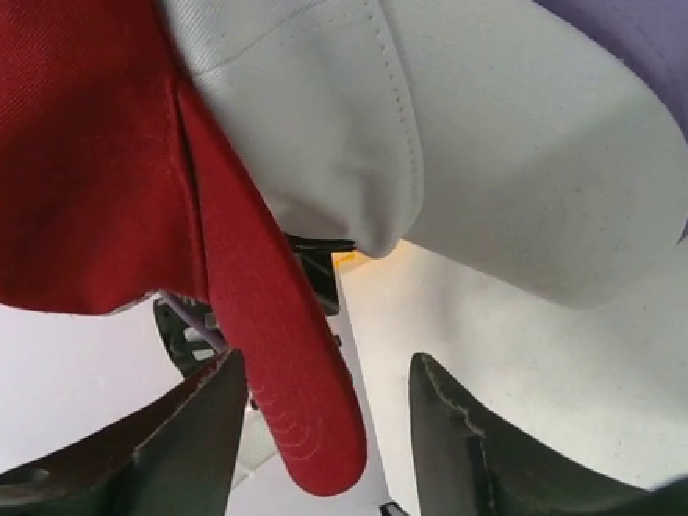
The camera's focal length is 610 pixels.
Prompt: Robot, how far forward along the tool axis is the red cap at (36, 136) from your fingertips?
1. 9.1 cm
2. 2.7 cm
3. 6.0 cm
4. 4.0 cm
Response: 4.

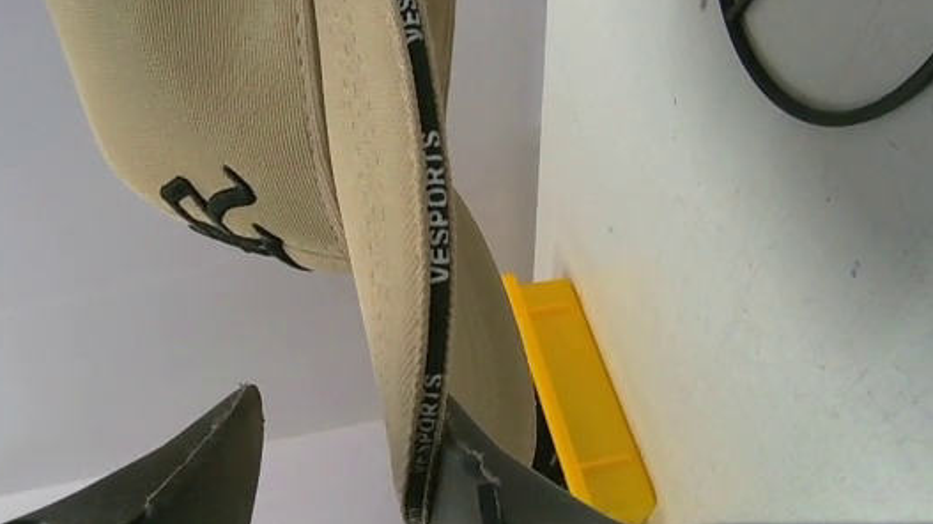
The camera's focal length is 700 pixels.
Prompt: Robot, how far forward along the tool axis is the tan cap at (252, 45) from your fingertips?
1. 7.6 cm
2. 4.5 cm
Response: 1.

